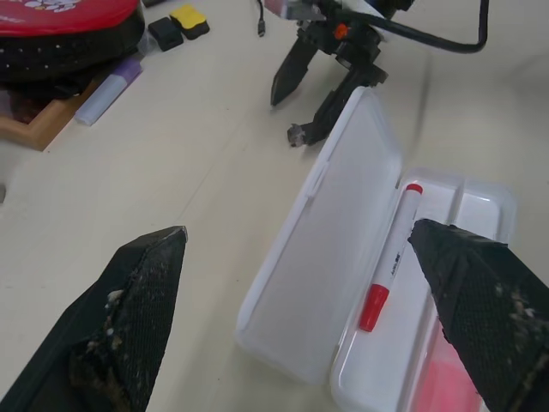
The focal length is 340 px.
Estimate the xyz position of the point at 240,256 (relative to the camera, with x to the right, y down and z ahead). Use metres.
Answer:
(-0.029, 0.042, 0.292)

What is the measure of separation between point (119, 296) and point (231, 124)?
1.115 ft

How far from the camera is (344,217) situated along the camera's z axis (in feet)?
0.778

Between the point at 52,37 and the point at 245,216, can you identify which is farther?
the point at 52,37

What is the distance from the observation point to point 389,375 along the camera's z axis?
8.71 inches

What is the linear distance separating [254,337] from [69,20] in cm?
43.6

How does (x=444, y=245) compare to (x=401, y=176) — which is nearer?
(x=444, y=245)

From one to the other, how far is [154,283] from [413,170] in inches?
10.41

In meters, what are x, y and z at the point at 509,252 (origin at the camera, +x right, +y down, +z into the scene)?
(0.051, 0.010, 0.073)

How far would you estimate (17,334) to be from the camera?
291 millimetres

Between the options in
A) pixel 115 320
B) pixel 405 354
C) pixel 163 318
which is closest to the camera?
pixel 115 320

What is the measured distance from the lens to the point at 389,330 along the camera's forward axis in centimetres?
23.5

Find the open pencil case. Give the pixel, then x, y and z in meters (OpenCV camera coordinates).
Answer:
(348, 257), at (0.054, 0.037, 0.247)

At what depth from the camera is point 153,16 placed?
57.4 cm

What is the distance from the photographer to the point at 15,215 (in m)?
0.370

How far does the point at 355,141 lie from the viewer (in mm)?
239

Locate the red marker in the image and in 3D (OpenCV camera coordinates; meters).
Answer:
(391, 257), at (0.087, 0.037, 0.252)

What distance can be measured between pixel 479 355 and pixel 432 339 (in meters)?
0.174

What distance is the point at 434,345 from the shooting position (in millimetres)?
222
